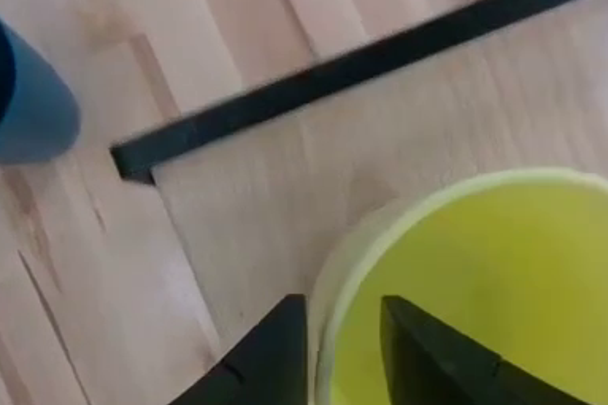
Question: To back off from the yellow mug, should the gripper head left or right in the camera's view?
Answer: Left.

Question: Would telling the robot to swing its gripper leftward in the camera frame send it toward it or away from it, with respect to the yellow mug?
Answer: Away from it.

